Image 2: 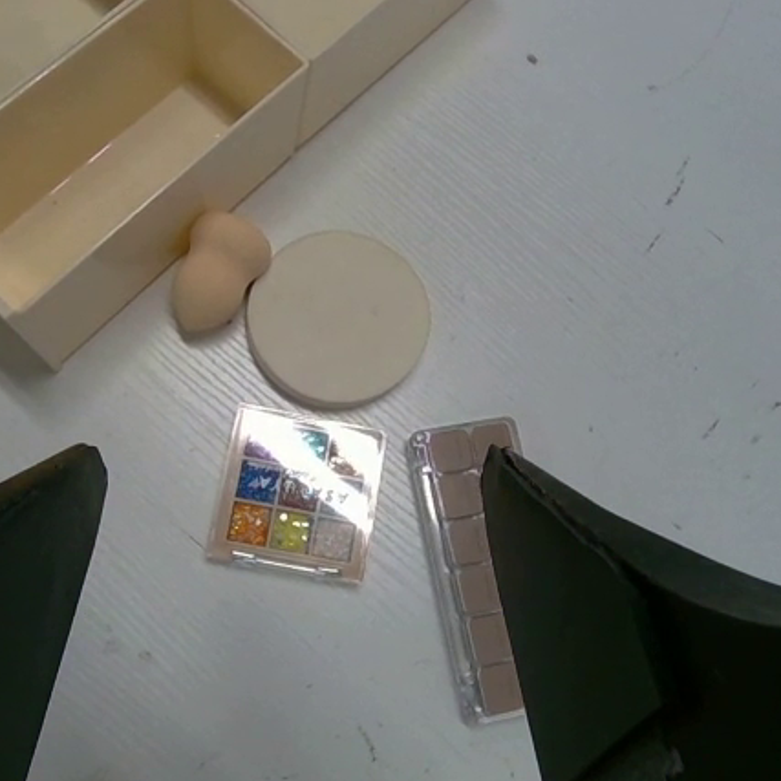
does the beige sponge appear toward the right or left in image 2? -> Left
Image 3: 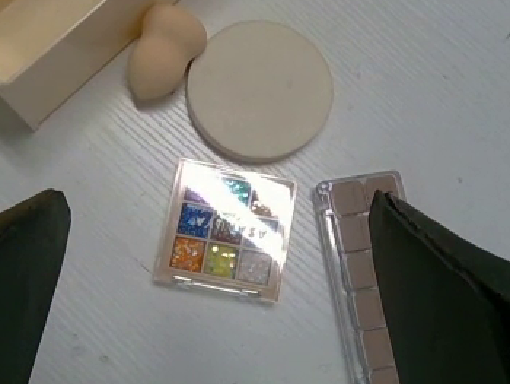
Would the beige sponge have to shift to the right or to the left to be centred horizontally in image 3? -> Right
